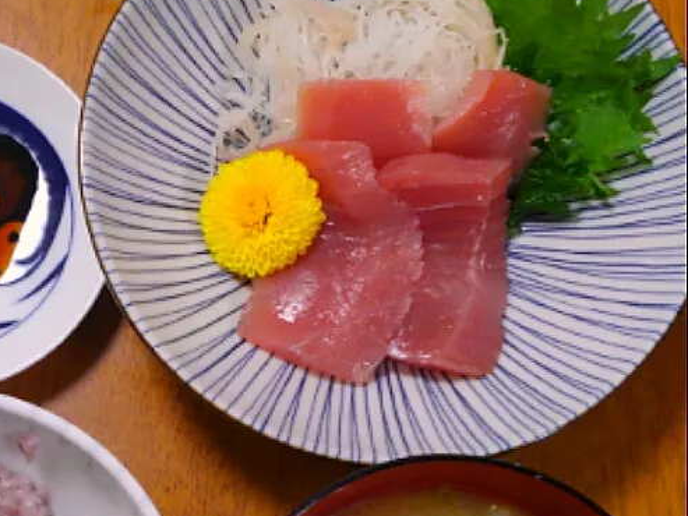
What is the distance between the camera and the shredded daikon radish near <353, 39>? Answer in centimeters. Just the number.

43.2

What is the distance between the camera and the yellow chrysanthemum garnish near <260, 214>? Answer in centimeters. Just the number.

40.5

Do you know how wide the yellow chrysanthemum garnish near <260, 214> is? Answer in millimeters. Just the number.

32

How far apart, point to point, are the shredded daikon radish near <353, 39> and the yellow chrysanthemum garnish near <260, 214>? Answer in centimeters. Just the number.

6.2

